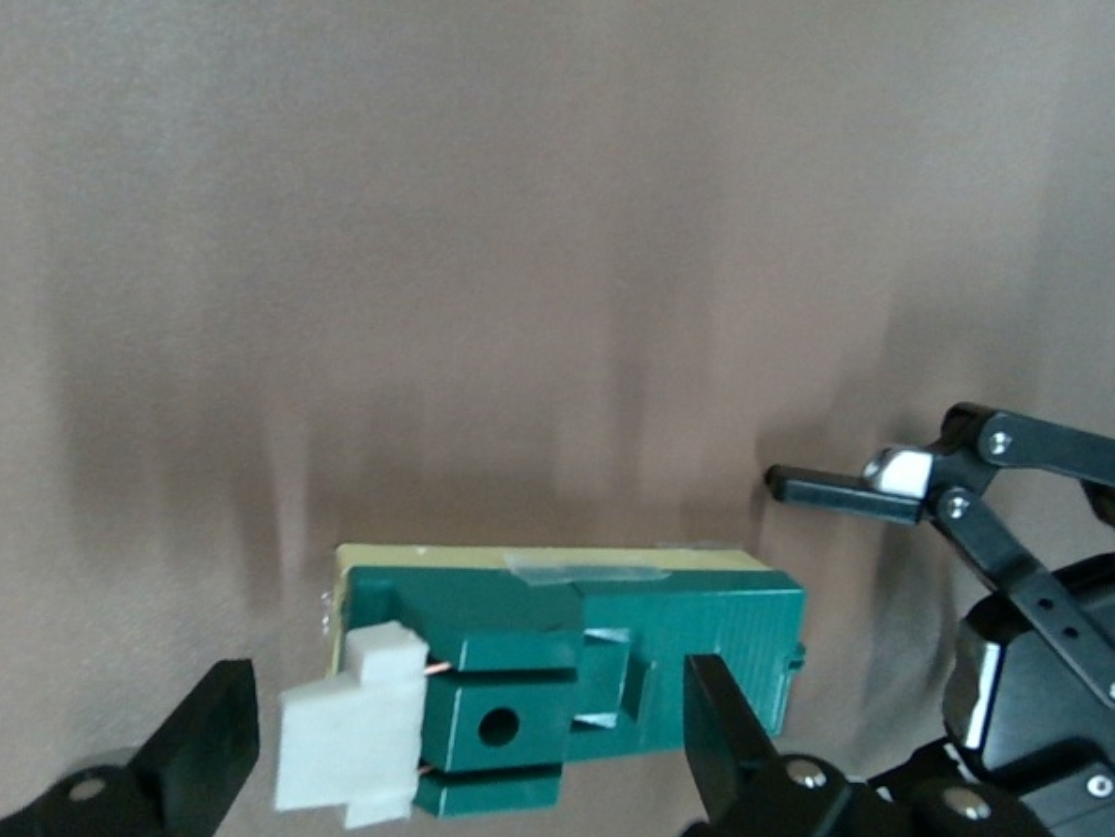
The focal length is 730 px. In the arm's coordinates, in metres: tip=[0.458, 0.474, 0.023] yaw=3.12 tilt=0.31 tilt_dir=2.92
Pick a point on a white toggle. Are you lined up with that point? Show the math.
White toggle: at (351, 749)
Spot straight below the gripper: (470, 668)
Error right in the image ~ -0.028 m
Error up in the image ~ 0.000 m
Image right, in the arm's axes = (cos(yaw), sin(yaw)) = (cos(3.12), sin(3.12)) = (-1.000, 0.022)
Image up, in the arm's axes = (-sin(yaw), cos(yaw)) = (-0.022, -1.000)
Move = error right * image right + error up * image up = -0.028 * (-1.000, 0.022) + 0.000 * (-0.022, -1.000) = (0.028, -0.001) m
New position = tip + move = (0.458, 0.474) + (0.028, -0.001) = (0.486, 0.473) m
Length of the move = sqrt(0.028**2 + (-0.001)**2) = 0.028 m
Lined up (within 0.02 m)? 0.028 >= 0.02, so no
